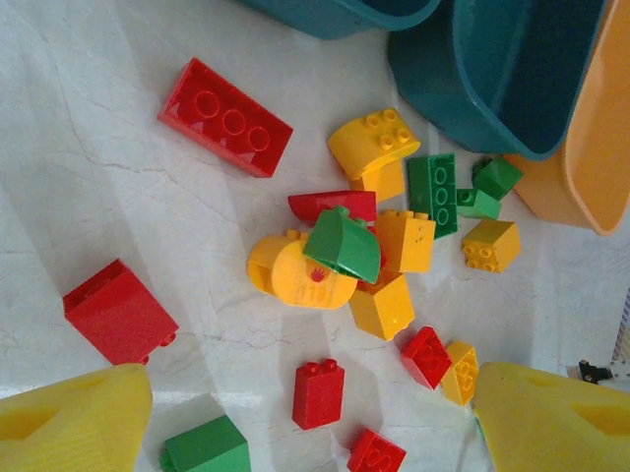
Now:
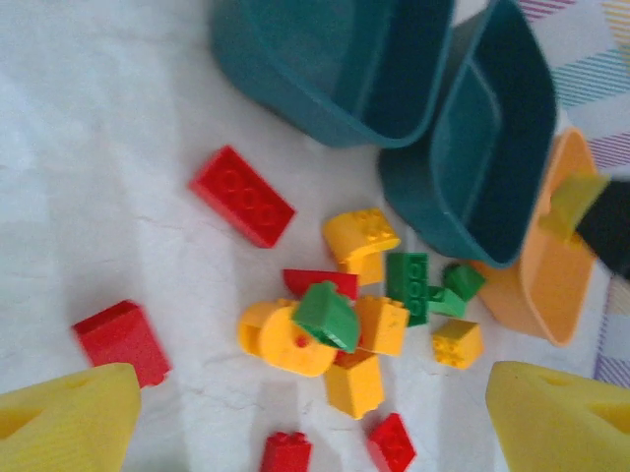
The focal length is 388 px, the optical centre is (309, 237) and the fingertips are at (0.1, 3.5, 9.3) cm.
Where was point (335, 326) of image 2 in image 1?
[352, 258]
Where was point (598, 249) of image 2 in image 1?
out of view
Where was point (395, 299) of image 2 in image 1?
[419, 211]
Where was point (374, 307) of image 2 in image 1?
[397, 223]
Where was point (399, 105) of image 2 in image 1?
out of view
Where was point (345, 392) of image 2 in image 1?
[372, 316]
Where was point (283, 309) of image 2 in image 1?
[293, 244]
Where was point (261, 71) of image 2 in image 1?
out of view
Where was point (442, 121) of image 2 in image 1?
out of view
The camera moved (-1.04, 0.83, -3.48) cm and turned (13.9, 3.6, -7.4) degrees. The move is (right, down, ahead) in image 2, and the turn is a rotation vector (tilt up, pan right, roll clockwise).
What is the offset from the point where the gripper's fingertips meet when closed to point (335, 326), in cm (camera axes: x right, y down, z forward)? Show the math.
Match in image 1: (352, 258)
Lens distortion: small
Corrected for the turn = (352, 258) rotated by (-13.9, -3.6, 7.4) degrees = (319, 359)
Disparity in y = 359 - 326 = 33 px
Pixels from centre = 359 - 237 = 122 px
Depth = (focal length * move down - pixels from centre * move ahead) / disparity = (388 * 0.83 - 122 * (-3.48)) / 33 = (322.04 - (-424.56)) / 33 = 746.6 / 33 = 22.6 cm
Right of the camera = (x - centre x) * depth / focal length = (335 - 309) * 22.6 / 388 = 1.5 cm
Down from the camera = (y - centre y) * depth / focal length = (326 - 237) * 22.6 / 388 = 5.2 cm
From the fingertips = (right, down, depth) - fingertips = (1.5, 5.2, 22.6) - (0.1, 3.5, 9.3) = (1.4, 1.7, 13.3) cm
Between the fingers? no
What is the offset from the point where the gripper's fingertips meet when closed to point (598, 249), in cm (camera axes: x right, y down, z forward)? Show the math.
Match in image 1: out of view, so can't triangulate
Estimated depth ≈ 21.9 cm
Right of the camera ≈ 16.5 cm
Down from the camera ≈ 0.7 cm
From the fingertips = (right, down, depth) - fingertips = (16.5, 0.7, 21.9) - (0.1, 3.5, 9.3) = (16.4, -2.8, 12.6) cm
Between the fingers? no
